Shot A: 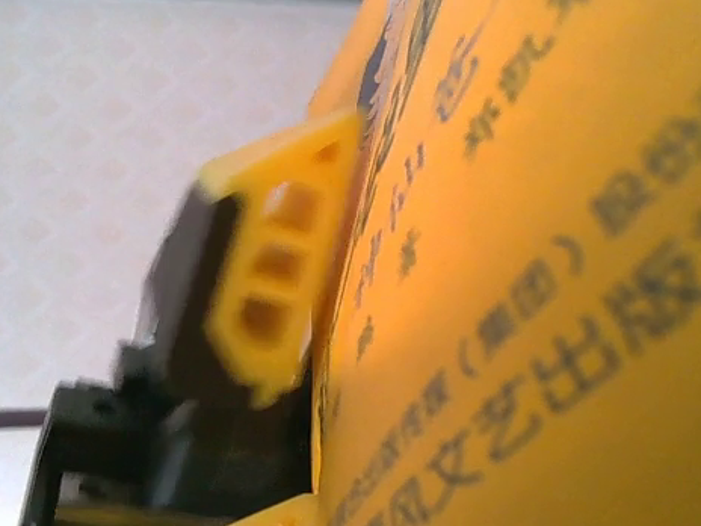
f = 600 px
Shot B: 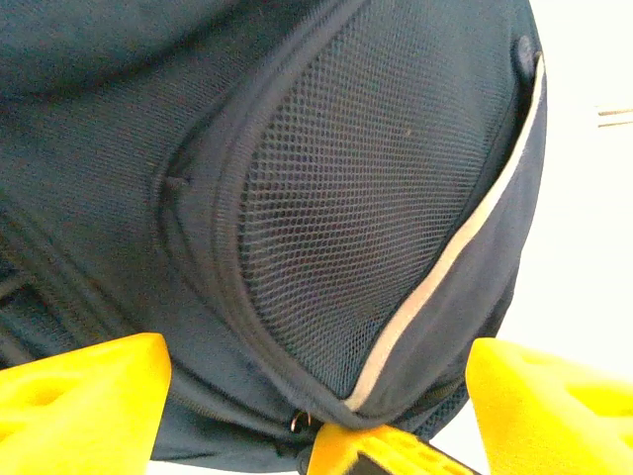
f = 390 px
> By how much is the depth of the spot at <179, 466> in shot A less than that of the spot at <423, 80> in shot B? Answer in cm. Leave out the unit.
3.4
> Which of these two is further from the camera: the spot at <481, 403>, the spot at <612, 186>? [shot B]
spot at <612, 186>
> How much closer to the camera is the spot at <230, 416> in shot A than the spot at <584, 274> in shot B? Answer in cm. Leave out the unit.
49.5
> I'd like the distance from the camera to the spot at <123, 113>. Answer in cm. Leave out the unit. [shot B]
11.1
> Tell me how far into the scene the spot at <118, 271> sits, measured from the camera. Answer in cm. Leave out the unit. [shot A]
60.3
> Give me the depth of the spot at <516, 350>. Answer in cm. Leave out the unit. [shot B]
8.2
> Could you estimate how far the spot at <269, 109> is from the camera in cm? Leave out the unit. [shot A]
63.7
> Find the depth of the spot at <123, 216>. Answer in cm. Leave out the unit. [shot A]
61.0
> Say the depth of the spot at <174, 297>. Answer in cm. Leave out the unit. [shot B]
12.4
